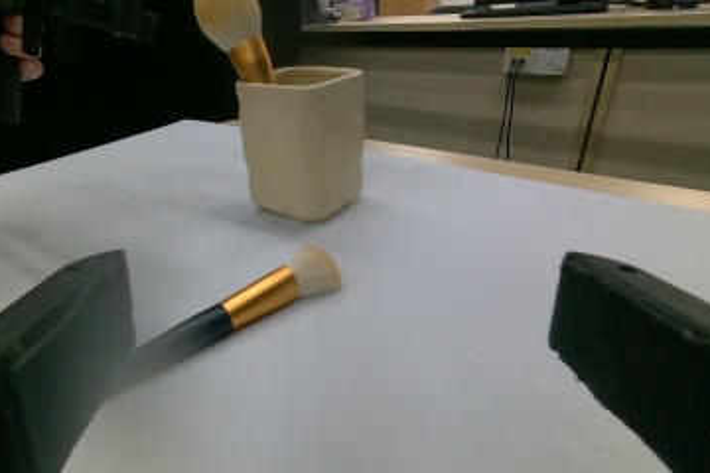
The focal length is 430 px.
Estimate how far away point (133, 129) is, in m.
1.066
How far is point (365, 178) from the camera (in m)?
0.428
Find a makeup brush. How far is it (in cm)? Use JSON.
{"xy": [239, 34], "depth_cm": 30.6}
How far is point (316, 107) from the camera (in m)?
0.299
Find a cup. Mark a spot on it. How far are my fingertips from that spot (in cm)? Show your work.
Where the fingertips would meet: at (334, 268), depth ≈ 11.2 cm
Cup: at (302, 119), depth ≈ 30.1 cm
Forward = object depth − fingertip depth = 30.1 − 11.2 = 18.9 cm
Right of the fingertips ≈ -0.7 cm
Down from the fingertips ≈ -9.1 cm
Distance = √(forward² + right² + down²) = √(18.9² + (-0.7)² + (-9.1)²) = 21.0 cm
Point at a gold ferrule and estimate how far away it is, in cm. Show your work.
Location: (271, 292)
Edge pixels: (229, 316), (294, 279)
Size in pixels = √((294 − 229)² + (316 − 279)²) = 75 px
Physical size ≈ 4.4 cm
Distance from the camera = focal length × physical size ÷ size in pixels = 430 × 4.4 ÷ 75 = 25.2 cm
